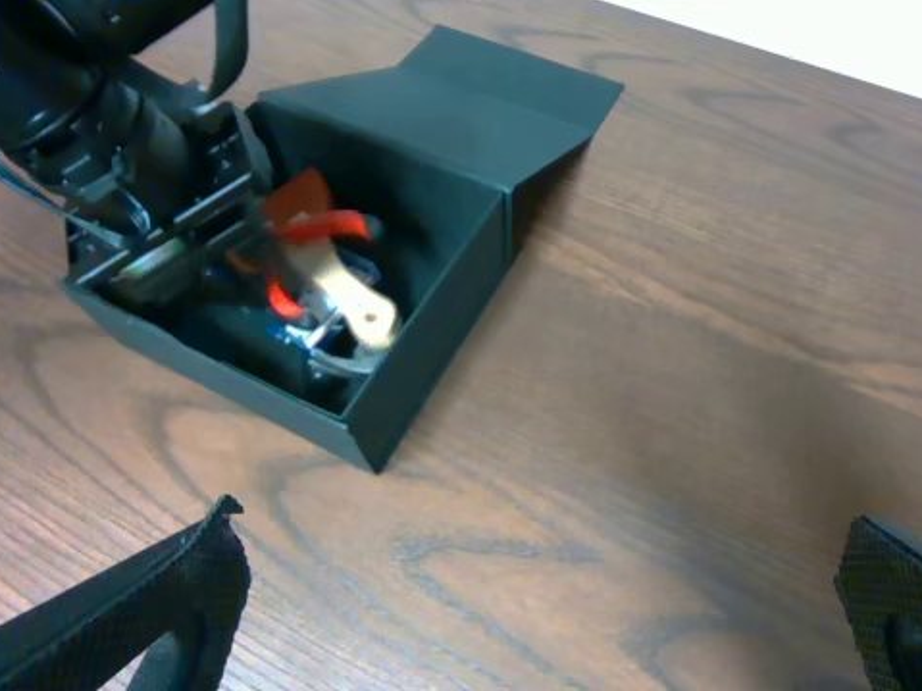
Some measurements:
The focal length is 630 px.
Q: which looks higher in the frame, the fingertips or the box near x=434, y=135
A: In the frame, the box near x=434, y=135 appears higher than the fingertips.
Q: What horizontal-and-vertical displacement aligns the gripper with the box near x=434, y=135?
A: Approximately 0.077 meters to the left and 0.020 meters up.
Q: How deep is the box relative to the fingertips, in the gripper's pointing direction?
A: Close to 0.397 meters.
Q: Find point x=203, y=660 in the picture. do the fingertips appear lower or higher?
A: The fingertips are higher in the picture.
